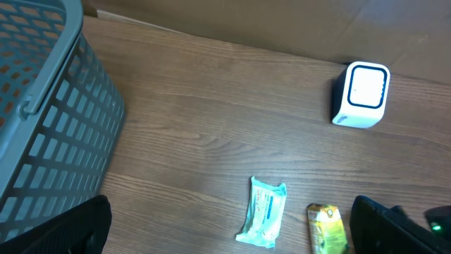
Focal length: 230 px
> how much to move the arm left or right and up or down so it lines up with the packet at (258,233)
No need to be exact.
right: 0.06 m, down: 0.30 m
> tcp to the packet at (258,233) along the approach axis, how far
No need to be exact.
around 0.23 m
